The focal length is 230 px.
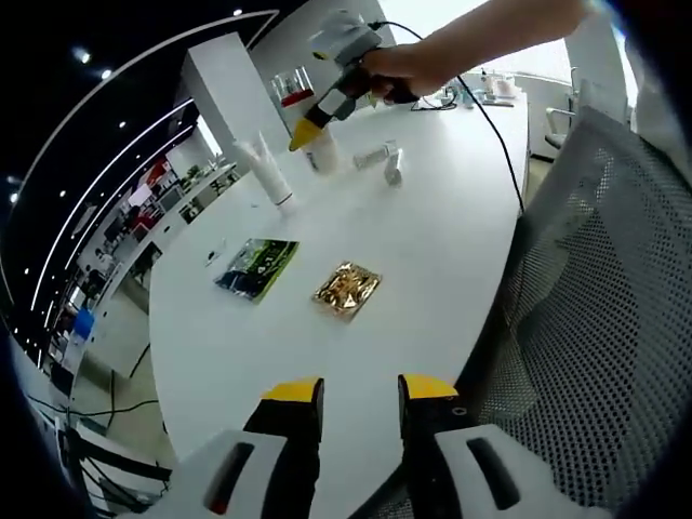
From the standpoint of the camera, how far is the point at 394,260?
258 mm

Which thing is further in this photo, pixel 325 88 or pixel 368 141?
pixel 325 88

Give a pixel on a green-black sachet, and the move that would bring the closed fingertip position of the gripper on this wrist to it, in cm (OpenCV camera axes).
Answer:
[256, 268], offset (-15.8, -5.8, 21.8)

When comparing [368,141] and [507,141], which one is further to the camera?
[368,141]

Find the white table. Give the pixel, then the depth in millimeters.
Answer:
(433,248), 250 millimeters

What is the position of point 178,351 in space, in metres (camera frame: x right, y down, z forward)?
(-0.303, 0.133, 0.284)

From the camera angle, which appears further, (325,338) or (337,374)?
(325,338)

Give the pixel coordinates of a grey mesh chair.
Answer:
(606, 324)

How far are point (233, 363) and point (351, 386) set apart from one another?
159 mm

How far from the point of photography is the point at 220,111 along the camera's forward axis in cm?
174.9

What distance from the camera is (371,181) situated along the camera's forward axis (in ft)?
1.354

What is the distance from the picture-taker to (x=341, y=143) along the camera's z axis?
0.707m

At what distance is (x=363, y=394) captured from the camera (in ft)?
0.558

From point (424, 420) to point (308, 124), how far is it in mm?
287

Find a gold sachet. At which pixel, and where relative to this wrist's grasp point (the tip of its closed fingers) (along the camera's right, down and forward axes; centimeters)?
(347,289), offset (-0.8, -3.3, 12.7)

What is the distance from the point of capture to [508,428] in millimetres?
108

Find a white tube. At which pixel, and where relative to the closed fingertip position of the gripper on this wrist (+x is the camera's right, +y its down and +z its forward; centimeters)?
[268,169], offset (-16.0, -24.2, 24.3)

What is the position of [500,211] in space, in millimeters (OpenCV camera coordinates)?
(190, -82, 252)

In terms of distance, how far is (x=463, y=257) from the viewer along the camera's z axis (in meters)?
0.227

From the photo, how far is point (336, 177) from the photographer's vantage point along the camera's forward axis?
48.0 centimetres

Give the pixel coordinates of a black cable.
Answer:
(493, 124)

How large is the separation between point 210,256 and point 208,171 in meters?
4.716

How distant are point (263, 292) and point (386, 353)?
196 millimetres
